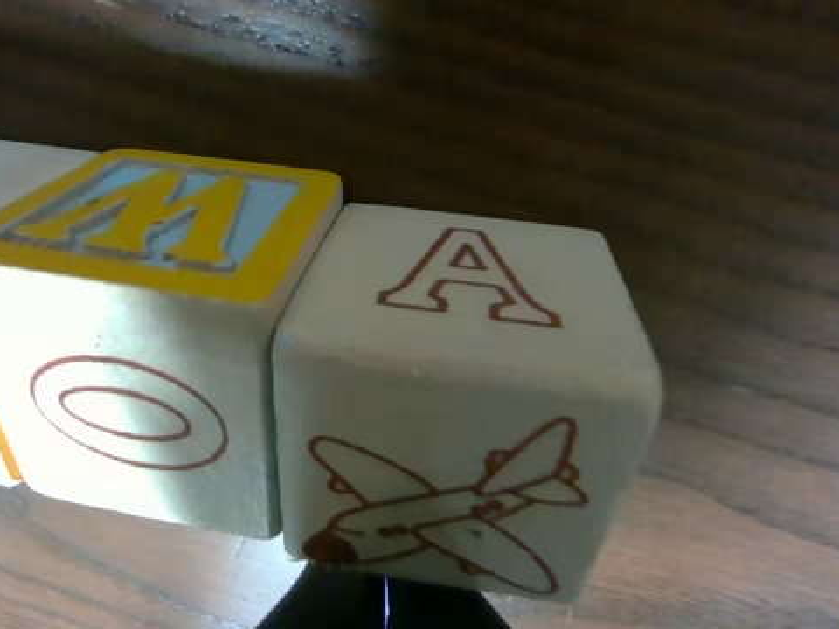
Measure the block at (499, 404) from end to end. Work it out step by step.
Real span ≈ 3.1 cm
Opposite edges: (273, 371), (653, 427)
Span in pixels = √((653 - 273)² + (427 - 371)²) = 384 px
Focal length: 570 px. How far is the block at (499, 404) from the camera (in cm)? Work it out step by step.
Depth = focal length · real span / span in pixels = 570 · 3.1 / 384 = 4.6 cm
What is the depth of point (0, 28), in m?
0.06
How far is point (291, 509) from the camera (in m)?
0.06
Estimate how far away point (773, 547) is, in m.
0.09
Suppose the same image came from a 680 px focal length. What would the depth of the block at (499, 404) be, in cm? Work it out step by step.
Depth = focal length · real span / span in pixels = 680 · 3.1 / 384 = 5.5 cm
